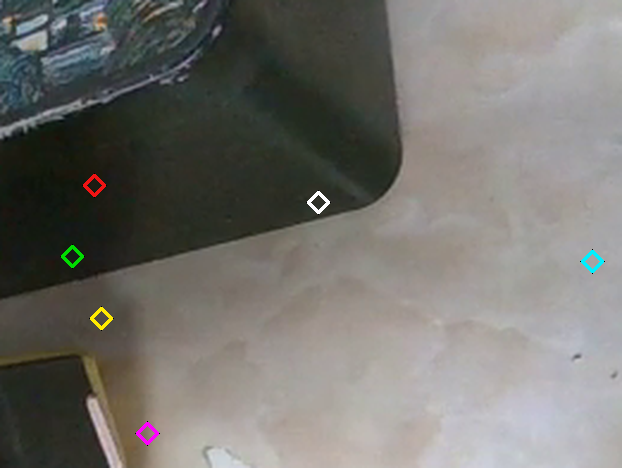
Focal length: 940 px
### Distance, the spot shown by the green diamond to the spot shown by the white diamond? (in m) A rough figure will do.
0.07 m

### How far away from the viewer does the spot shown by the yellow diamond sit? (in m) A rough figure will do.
0.26 m

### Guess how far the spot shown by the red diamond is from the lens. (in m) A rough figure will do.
0.20 m

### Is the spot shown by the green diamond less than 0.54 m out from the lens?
yes

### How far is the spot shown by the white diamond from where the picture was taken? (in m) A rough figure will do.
0.23 m

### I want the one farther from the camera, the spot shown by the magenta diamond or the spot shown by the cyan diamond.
the spot shown by the magenta diamond

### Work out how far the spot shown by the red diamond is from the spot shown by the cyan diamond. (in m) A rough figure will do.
0.11 m

